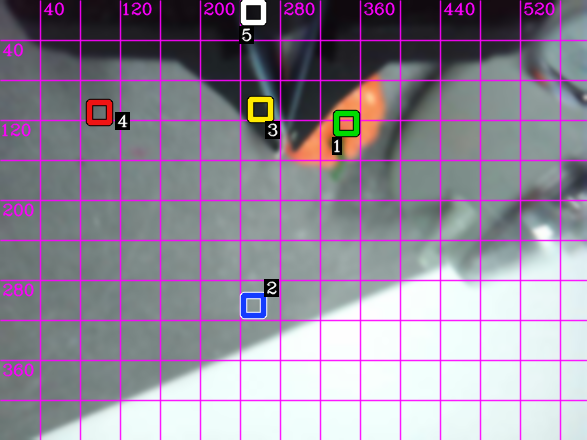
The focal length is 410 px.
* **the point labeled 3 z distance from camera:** 9.9 cm
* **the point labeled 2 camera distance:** 60.5 cm
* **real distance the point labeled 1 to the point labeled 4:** 15.5 cm
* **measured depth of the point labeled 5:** 7.4 cm
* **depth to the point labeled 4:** 25.1 cm
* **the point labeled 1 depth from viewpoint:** 27.8 cm
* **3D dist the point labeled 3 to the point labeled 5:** 2.7 cm
